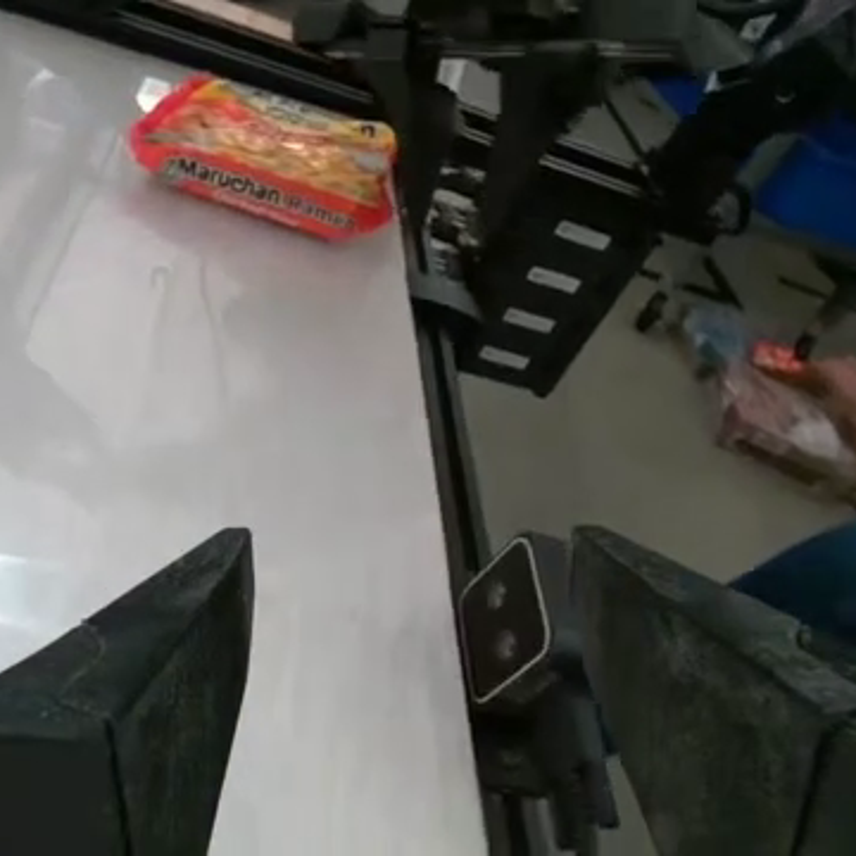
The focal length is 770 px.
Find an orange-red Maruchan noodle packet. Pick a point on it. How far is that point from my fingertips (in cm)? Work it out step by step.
Where the fingertips would meet: at (413, 570), depth ≈ 11.0 cm
Orange-red Maruchan noodle packet: at (253, 150), depth ≈ 38.9 cm
Ahead = object depth − fingertip depth = 38.9 − 11.0 = 27.9 cm
Right of the fingertips ≈ -5.5 cm
Down from the fingertips ≈ -16.3 cm
Total distance = √(ahead² + right² + down²) = √(27.9² + (-5.5)² + (-16.3)²) = 32.8 cm
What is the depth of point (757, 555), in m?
1.75
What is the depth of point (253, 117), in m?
0.42
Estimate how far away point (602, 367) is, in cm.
211.2
